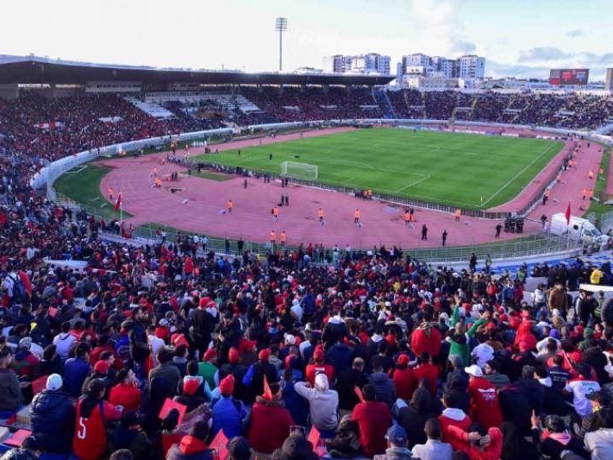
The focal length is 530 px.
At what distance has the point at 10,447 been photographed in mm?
6196

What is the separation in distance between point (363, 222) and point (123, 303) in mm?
25017

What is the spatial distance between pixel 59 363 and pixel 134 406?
1.88 metres

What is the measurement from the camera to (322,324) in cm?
1177

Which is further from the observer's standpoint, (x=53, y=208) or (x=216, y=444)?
(x=53, y=208)

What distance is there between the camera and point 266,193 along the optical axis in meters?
43.1

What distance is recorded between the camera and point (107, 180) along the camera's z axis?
4504 centimetres

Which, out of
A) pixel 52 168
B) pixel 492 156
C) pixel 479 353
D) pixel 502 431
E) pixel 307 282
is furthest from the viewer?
pixel 492 156

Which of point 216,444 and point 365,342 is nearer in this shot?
point 216,444

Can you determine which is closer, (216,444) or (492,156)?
(216,444)

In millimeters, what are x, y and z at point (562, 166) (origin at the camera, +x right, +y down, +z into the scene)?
(26145, -6429, 55268)

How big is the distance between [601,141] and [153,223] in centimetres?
6766

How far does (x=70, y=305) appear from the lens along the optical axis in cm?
1150

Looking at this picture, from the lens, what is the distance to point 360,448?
6309 mm

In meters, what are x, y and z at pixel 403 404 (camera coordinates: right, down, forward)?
(1.27, 2.28, 7.00)

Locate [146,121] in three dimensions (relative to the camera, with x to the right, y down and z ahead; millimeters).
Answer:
(-21418, -14575, 70792)

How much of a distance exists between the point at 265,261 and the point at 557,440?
20623 millimetres

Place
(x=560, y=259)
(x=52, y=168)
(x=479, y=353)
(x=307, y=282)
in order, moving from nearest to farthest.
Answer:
1. (x=479, y=353)
2. (x=307, y=282)
3. (x=560, y=259)
4. (x=52, y=168)

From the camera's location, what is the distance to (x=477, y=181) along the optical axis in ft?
158

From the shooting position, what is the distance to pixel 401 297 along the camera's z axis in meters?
16.3

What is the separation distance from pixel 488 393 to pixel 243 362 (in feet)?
11.5

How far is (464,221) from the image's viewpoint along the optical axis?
36.5 metres

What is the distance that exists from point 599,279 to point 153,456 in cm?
1776
